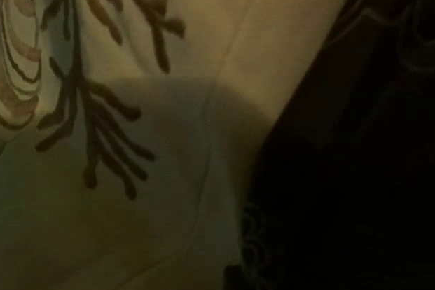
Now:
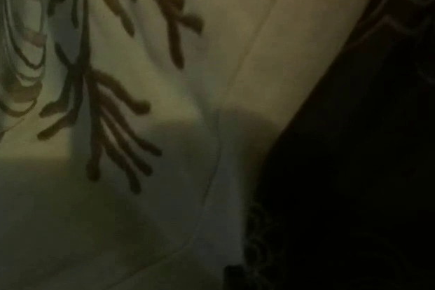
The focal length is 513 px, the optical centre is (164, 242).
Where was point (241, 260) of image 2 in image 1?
moved
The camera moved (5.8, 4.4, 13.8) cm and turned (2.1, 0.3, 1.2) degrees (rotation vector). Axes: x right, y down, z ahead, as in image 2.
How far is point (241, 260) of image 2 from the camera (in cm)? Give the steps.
Same point in image 1: it moved, so can't triangulate
Estimated depth ≈ 14.5 cm
